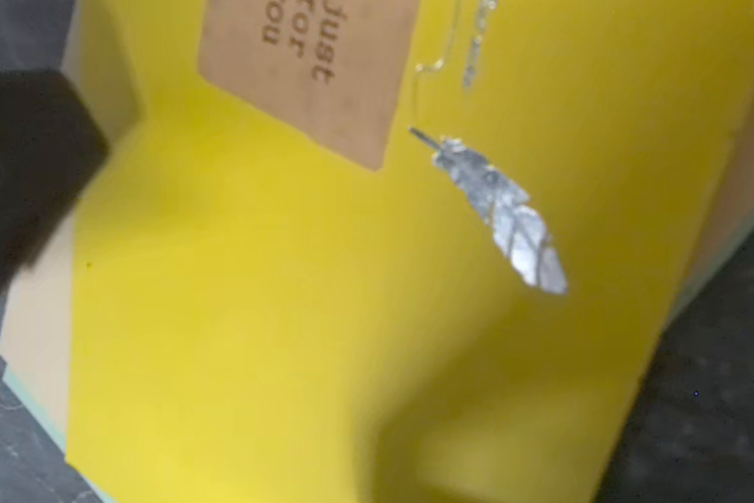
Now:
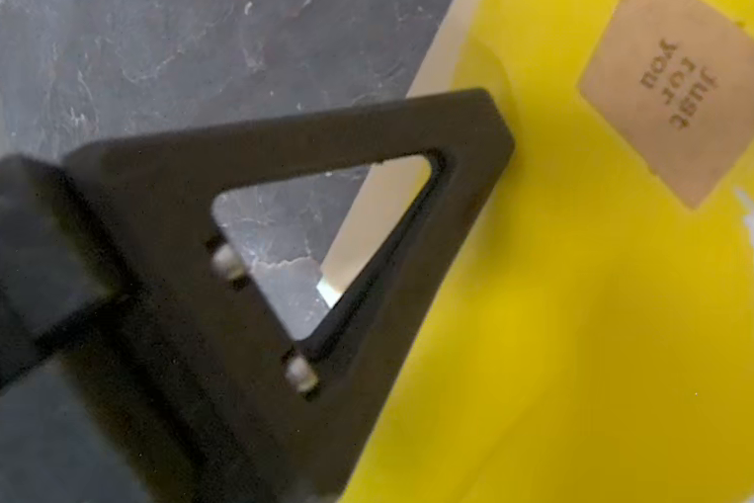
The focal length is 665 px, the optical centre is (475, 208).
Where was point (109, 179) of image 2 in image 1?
moved
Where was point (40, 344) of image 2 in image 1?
moved
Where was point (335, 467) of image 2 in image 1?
moved
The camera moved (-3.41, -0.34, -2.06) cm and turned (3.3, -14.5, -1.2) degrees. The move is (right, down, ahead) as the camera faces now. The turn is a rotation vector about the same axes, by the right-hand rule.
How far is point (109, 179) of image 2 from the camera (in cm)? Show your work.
In image 1: it moved, so can't triangulate
Estimated depth ≈ 9.4 cm
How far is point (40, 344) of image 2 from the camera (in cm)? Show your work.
In image 1: it moved, so can't triangulate
Estimated depth ≈ 8.0 cm
